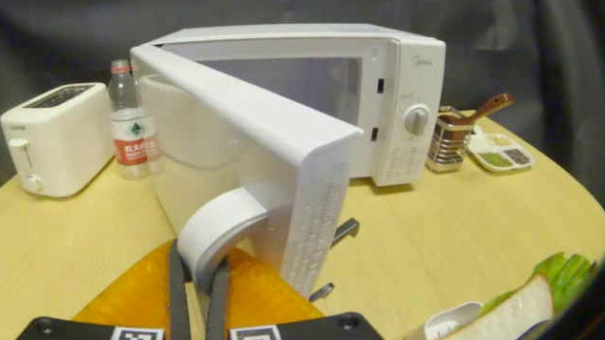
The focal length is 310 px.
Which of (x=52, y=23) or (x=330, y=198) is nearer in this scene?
(x=330, y=198)

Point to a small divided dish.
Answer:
(499, 152)

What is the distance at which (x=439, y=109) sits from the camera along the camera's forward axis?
1.933ft

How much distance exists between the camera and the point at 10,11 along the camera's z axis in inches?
16.35

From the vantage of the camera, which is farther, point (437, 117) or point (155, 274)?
point (437, 117)

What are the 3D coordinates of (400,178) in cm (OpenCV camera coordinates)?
(16.9, 2.2, 50.9)

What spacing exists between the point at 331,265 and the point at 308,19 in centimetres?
64.0

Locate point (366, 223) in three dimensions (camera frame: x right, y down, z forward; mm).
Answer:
(100, 93, 450)

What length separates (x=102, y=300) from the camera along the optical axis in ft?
0.274

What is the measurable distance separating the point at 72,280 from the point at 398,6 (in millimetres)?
979

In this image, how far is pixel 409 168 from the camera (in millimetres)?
499

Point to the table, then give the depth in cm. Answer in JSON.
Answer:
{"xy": [14, 254], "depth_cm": 27.6}

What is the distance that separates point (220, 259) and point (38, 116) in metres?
0.430

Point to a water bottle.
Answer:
(131, 135)

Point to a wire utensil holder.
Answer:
[448, 135]

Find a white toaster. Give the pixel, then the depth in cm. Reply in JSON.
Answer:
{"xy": [57, 148], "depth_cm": 36.7}

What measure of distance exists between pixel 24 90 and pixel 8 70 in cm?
8.9

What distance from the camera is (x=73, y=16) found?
0.504 meters

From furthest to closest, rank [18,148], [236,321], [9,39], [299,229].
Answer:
1. [9,39]
2. [18,148]
3. [299,229]
4. [236,321]

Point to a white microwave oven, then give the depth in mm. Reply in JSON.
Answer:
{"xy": [396, 91], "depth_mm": 408}

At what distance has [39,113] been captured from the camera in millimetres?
336

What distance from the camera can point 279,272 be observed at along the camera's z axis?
134 mm

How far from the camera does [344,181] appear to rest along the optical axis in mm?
128
